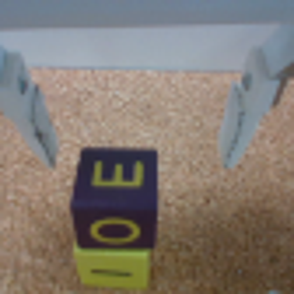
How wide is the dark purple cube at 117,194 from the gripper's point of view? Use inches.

1.3 inches.

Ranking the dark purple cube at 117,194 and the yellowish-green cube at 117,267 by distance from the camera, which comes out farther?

The yellowish-green cube.

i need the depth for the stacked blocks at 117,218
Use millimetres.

151 millimetres.

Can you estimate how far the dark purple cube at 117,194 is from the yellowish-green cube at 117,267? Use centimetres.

4.8 centimetres.

